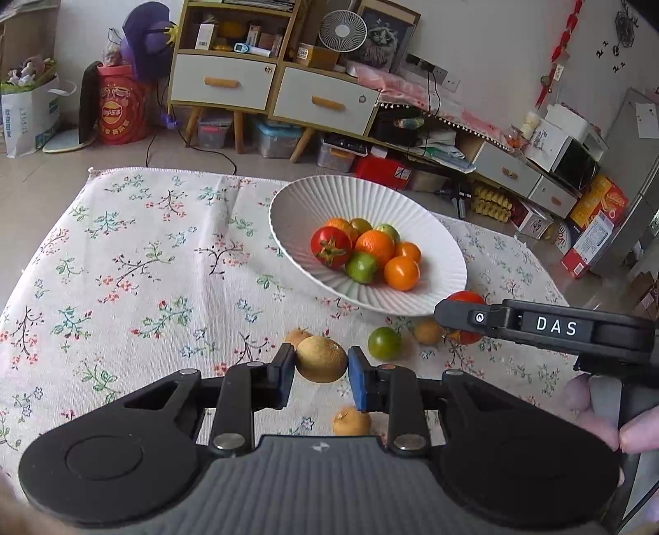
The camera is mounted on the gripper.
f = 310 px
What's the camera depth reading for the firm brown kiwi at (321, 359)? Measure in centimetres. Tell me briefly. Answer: About 13.7 centimetres from the camera.
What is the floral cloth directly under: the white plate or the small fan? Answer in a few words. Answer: Under the white plate.
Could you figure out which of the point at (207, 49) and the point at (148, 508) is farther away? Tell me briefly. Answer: The point at (207, 49) is more distant.
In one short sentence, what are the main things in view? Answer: A black gripper, a white plate of small red, orange and green fruits, more round fruits on a floral tablecloth, and wooden cabinets with a fan behind.
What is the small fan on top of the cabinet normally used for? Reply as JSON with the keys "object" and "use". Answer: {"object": "fan", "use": "blowing air to cool people or a room"}
